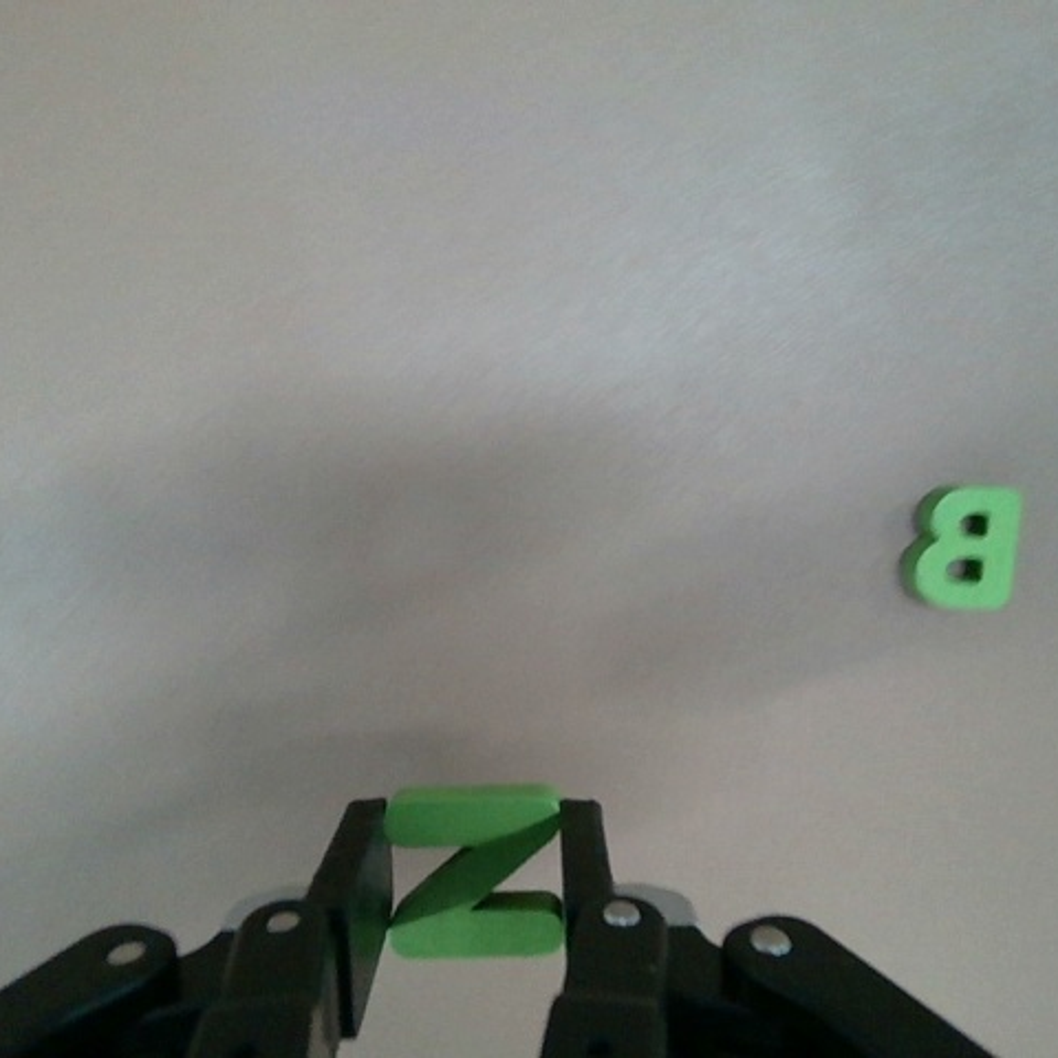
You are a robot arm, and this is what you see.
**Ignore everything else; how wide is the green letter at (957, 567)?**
roughly 0.025 metres

